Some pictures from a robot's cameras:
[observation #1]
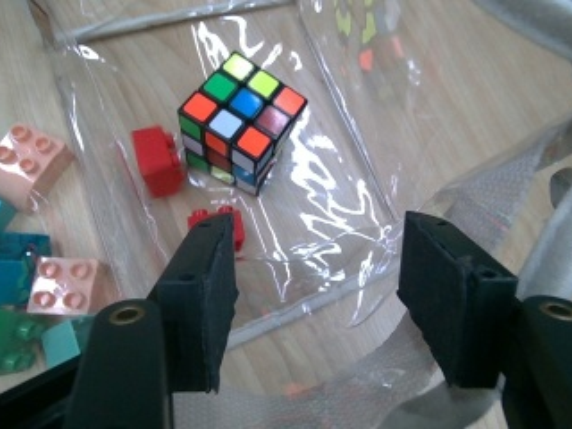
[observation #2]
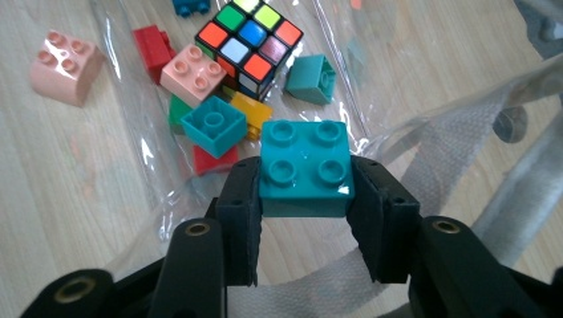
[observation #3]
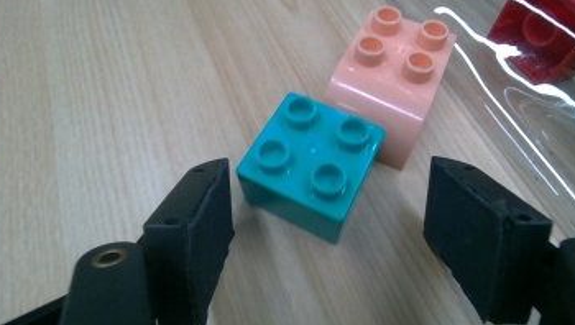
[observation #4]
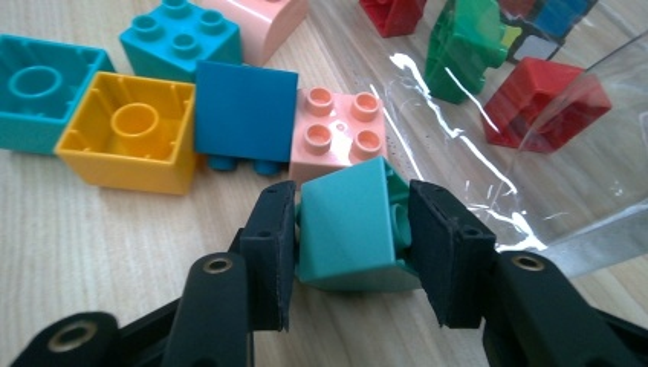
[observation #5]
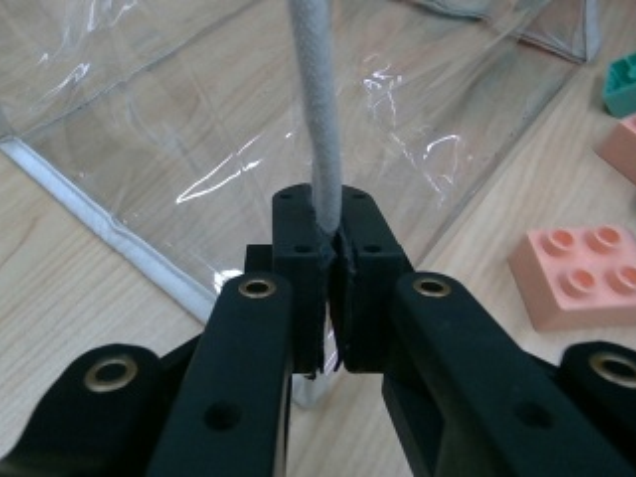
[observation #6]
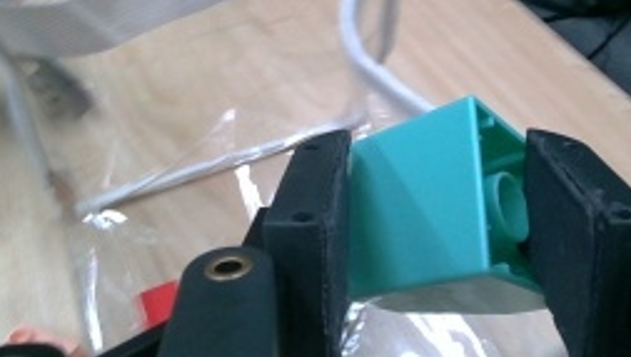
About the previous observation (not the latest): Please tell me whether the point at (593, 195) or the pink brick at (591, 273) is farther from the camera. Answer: the point at (593, 195)
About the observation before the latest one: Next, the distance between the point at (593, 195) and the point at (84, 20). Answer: 31 centimeters
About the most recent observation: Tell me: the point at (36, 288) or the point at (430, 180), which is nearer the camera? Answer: the point at (430, 180)
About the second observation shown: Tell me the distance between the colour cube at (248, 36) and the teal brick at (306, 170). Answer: 15 centimeters
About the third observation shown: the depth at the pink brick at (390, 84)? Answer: 11 centimeters
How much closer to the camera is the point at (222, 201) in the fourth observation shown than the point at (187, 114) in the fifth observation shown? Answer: 11 centimeters
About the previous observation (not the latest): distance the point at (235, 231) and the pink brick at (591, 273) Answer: 13 centimeters
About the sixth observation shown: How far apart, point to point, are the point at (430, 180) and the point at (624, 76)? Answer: 159 centimeters
